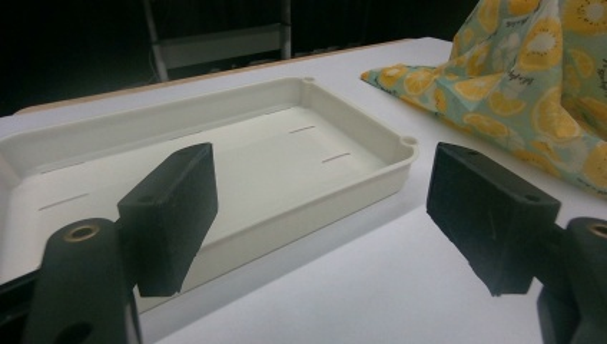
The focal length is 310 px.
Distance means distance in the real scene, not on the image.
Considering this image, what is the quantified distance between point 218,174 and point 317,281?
14.2 centimetres

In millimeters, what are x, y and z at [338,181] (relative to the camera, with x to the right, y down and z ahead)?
(33, 8, 290)

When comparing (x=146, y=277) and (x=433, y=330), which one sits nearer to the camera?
(x=146, y=277)

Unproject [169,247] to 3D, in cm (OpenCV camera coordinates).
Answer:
(-3.1, 1.7, 7.2)

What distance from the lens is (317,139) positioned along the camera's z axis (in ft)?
1.130

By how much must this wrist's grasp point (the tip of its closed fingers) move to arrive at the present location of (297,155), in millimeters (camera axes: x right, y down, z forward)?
(-11, -13, 214)

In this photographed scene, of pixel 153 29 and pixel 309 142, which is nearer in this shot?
pixel 309 142

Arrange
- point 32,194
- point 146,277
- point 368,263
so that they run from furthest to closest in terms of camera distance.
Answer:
1. point 32,194
2. point 368,263
3. point 146,277

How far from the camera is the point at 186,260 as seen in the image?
81mm

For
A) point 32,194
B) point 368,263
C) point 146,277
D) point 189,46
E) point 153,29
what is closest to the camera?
point 146,277

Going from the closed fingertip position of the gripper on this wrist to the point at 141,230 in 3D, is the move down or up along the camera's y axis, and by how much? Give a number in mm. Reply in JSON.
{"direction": "down", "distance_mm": 18}

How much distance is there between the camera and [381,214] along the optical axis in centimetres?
26.2

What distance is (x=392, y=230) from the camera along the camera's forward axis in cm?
24.8

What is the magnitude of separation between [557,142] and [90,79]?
76.59 inches

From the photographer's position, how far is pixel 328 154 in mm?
324

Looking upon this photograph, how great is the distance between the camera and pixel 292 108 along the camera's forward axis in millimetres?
400

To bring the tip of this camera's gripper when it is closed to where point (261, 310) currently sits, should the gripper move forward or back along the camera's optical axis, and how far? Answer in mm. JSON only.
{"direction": "forward", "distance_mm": 83}

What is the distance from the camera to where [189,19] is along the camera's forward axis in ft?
6.343

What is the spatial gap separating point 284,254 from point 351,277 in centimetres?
5.0

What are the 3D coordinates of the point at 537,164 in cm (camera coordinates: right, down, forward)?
(23.5, -0.8, 31.0)

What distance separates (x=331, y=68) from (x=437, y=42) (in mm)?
323

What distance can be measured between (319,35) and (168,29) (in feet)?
4.105

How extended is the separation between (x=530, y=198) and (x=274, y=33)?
2.054 meters

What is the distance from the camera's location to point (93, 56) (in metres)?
1.571

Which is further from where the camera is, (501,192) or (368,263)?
(368,263)

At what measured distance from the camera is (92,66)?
1.589 metres

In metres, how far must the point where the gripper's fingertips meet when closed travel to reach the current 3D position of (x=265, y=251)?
0.132
